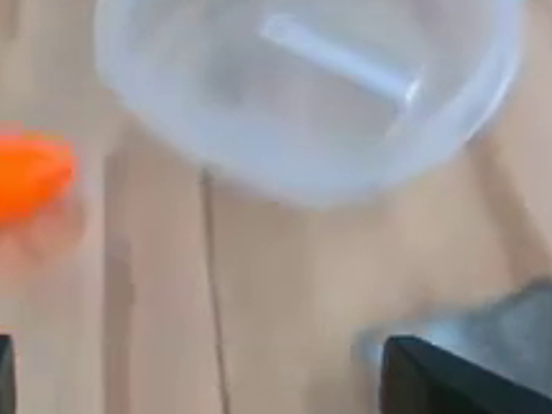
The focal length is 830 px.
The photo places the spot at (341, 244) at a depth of 35.4 centimetres.
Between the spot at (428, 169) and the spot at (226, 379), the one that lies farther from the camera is the spot at (428, 169).
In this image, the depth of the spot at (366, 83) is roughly 41.1 centimetres.
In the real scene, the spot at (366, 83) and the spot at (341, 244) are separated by 9.5 centimetres, point to point.
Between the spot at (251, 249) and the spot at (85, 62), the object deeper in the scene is the spot at (85, 62).
